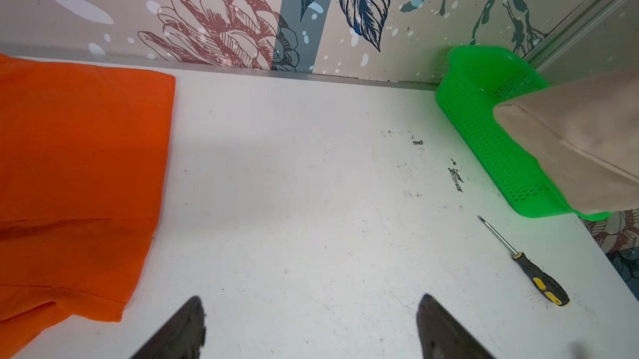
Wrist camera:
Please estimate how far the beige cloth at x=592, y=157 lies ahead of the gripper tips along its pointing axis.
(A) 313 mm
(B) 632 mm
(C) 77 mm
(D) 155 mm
(D)

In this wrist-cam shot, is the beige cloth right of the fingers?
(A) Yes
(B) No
(A)

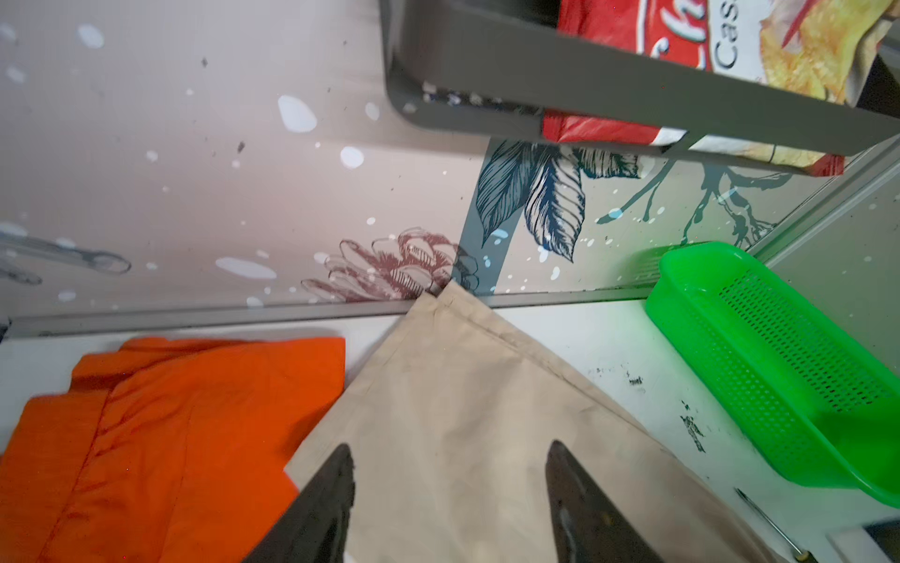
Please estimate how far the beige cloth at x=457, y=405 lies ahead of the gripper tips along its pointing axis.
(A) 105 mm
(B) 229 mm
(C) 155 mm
(B)

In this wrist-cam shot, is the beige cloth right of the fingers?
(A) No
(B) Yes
(B)

